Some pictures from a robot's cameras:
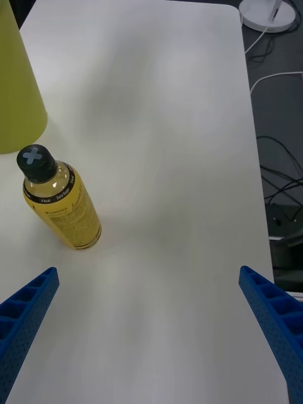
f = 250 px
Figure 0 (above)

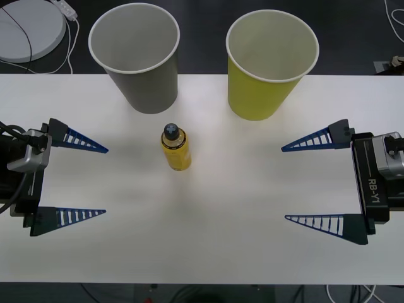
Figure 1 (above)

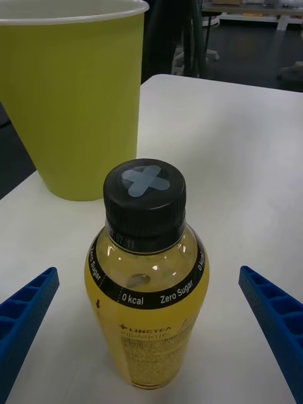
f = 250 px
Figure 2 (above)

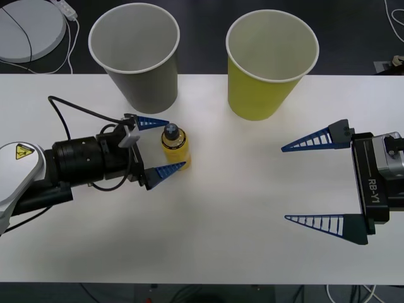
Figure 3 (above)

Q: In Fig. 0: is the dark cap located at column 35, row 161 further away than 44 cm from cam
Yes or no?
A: No
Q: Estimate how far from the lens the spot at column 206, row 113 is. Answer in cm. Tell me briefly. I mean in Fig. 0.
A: 54.0 cm from the camera.
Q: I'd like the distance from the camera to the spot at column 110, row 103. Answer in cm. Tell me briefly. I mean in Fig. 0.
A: Close to 54.8 cm.
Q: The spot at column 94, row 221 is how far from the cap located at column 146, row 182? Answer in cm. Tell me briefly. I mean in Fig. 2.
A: ~27.4 cm
